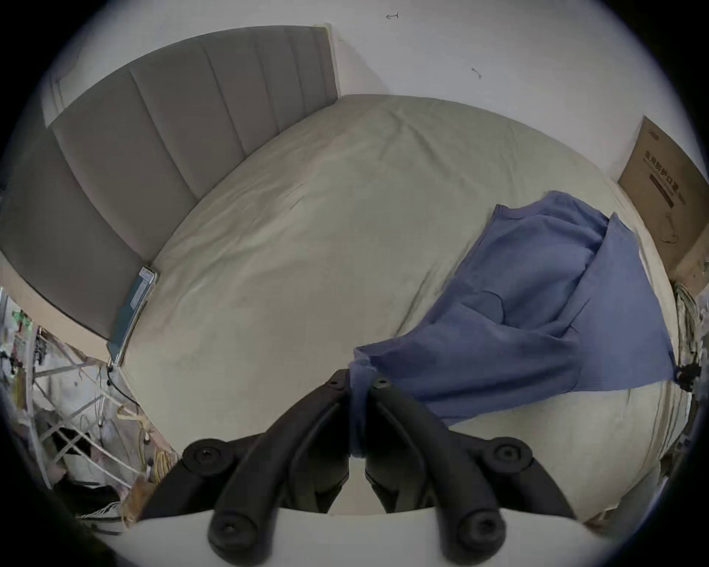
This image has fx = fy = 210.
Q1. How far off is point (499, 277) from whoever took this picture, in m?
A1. approximately 0.181 m

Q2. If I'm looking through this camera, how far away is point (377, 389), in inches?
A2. approximately 3.4 in

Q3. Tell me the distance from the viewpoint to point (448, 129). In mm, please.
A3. approximately 390 mm

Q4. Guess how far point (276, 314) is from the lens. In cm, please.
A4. approximately 18.5 cm

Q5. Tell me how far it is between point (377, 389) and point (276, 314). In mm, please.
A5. approximately 131 mm

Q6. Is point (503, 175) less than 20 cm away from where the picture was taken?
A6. no

